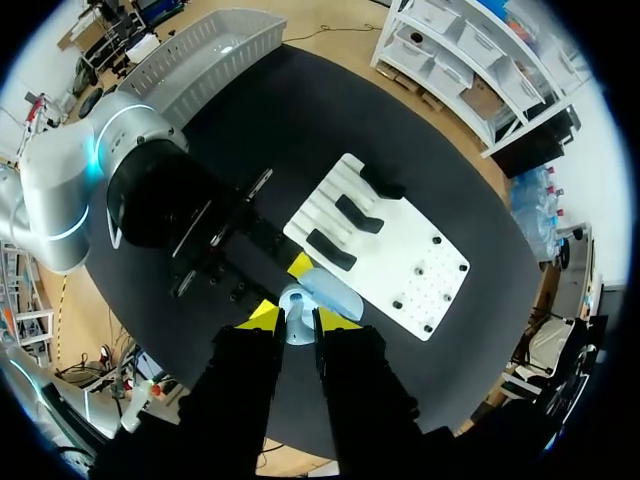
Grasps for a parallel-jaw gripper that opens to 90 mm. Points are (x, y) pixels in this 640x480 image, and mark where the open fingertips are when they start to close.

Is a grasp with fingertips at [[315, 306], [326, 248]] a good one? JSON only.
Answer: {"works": false, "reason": "finger_hits_object"}

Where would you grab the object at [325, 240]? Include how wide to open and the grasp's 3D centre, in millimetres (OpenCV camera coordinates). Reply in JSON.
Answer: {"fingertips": [[318, 262], [337, 238]], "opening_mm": 42, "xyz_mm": [28, 23, 282]}

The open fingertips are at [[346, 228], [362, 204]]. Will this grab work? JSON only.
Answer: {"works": true}

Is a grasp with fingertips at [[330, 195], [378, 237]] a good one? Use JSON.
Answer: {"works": true}

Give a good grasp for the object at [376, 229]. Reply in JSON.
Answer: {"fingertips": [[346, 228], [363, 205]]}

